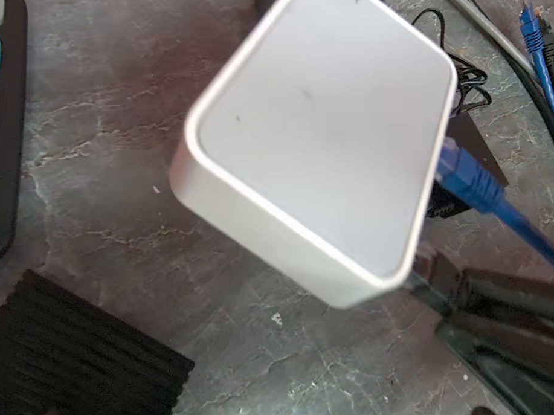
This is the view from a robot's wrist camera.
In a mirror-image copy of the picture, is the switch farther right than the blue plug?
Yes.
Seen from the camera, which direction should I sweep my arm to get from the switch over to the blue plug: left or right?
Right.
